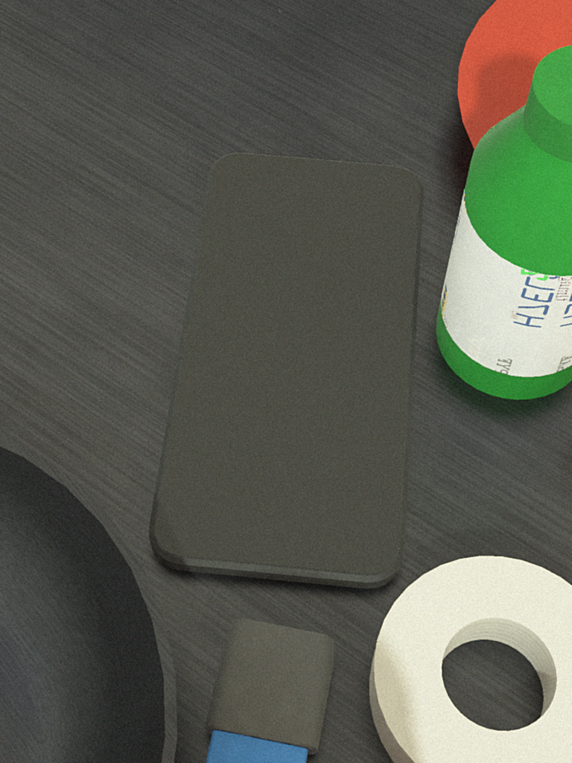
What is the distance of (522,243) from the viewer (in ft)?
1.11

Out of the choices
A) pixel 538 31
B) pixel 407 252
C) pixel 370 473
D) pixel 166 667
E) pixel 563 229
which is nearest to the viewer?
pixel 166 667

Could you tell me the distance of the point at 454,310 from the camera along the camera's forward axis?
1.276ft

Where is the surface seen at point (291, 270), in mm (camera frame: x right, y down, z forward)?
(2, -38, 421)

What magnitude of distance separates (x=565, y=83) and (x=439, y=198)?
13.2 cm

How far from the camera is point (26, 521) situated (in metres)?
0.35

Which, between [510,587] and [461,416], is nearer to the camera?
[510,587]

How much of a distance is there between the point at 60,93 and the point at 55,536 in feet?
0.66

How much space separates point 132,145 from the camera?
18.06 inches

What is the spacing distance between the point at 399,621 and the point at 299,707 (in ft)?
0.12

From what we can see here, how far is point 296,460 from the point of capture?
0.38 meters

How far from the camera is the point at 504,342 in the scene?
0.38 metres

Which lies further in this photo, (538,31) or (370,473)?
(538,31)

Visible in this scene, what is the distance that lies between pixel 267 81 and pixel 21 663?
0.796ft

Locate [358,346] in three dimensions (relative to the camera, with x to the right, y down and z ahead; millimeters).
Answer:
(24, -11, 406)

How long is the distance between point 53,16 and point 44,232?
10.8cm

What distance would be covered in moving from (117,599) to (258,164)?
0.595ft

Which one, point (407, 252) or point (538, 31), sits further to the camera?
point (538, 31)

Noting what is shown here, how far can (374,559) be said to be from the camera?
0.37m

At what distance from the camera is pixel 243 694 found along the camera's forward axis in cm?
34.4

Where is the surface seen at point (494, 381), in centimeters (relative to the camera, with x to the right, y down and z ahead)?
(6.8, 0.0, 39.9)

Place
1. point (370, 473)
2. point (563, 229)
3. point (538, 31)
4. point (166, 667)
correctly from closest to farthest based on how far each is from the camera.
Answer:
1. point (166, 667)
2. point (563, 229)
3. point (370, 473)
4. point (538, 31)

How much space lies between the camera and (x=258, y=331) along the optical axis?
0.41 metres
